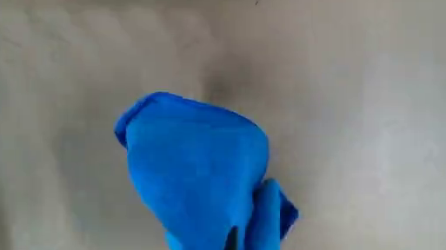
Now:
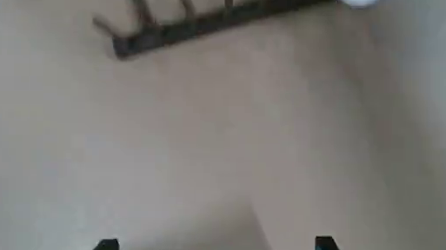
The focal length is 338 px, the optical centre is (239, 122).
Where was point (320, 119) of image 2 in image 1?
hidden
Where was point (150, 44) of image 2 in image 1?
out of view
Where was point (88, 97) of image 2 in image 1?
out of view
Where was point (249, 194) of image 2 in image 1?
[17, 192]
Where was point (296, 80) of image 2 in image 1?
[114, 69]
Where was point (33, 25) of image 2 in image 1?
out of view
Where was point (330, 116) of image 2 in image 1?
hidden
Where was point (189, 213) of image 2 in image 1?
out of view
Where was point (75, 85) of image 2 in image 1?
out of view
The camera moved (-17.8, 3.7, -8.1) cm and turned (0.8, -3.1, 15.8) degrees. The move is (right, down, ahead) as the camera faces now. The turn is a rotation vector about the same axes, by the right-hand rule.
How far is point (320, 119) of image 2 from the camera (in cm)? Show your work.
Match in image 1: hidden, so can't triangulate
Estimated depth: about 40.7 cm
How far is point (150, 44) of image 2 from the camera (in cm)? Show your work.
Match in image 1: out of view, so can't triangulate
Estimated depth: about 38.3 cm
